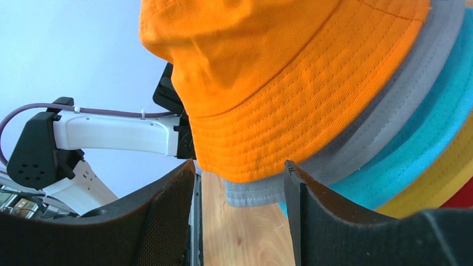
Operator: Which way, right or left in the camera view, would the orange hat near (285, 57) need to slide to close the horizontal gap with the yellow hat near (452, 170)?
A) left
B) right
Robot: B)
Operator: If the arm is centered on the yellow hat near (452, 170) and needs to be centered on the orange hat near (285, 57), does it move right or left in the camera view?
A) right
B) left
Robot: B)
